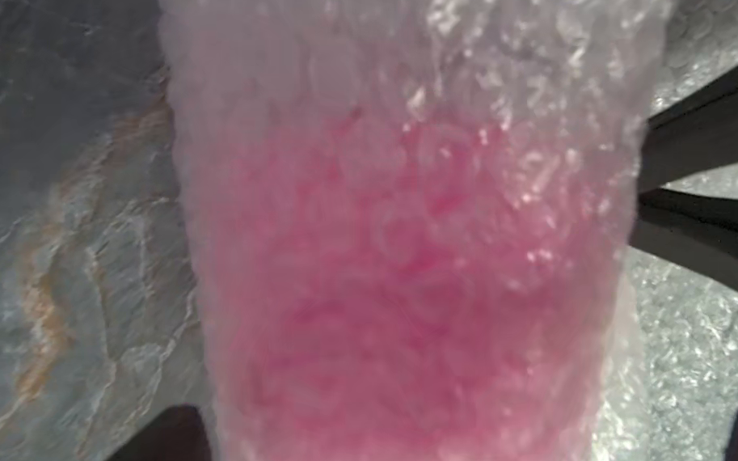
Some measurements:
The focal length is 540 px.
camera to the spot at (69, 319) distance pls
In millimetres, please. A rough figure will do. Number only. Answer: 163
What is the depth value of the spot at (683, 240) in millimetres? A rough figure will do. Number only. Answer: 122
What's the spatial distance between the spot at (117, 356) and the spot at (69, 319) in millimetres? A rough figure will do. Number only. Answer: 16
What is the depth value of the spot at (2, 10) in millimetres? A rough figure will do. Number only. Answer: 131
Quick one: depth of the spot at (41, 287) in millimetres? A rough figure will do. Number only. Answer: 158
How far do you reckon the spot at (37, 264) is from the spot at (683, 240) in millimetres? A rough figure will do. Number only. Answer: 161
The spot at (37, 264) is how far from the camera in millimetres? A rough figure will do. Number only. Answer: 156
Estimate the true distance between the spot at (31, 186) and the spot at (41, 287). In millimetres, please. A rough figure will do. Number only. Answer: 26
